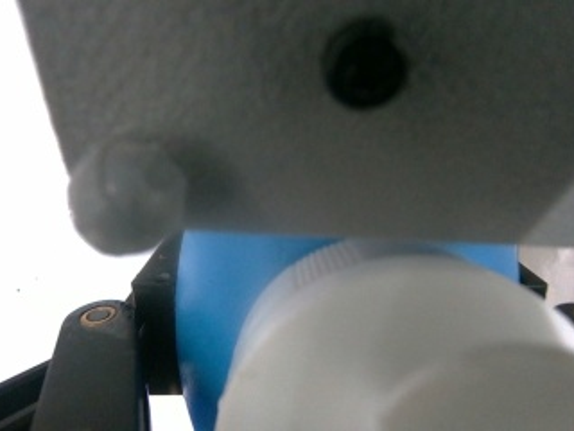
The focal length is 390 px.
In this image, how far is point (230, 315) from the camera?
0.08 meters

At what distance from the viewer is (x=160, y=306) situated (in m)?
0.09

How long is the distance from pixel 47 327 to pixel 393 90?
13.49 inches

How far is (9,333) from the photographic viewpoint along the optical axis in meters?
0.30

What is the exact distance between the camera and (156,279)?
0.09m

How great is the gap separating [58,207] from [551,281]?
0.42m

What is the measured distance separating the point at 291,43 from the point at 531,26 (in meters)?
0.03

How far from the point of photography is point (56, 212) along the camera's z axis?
11.54 inches

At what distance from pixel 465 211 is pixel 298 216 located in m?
0.02

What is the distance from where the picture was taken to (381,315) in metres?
0.06

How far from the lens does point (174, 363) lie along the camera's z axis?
0.09 m

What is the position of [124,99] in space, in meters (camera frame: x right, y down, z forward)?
(-0.022, -0.015, 0.051)

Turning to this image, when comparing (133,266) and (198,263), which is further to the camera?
(133,266)

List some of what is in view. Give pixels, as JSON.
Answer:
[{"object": "white cap", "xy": [440, 349]}]

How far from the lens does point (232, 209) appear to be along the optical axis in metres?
0.06

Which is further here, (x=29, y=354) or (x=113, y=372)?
(x=29, y=354)

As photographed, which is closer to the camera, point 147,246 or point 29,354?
point 147,246

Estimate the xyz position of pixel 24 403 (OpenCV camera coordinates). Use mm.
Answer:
(-52, 37, 76)
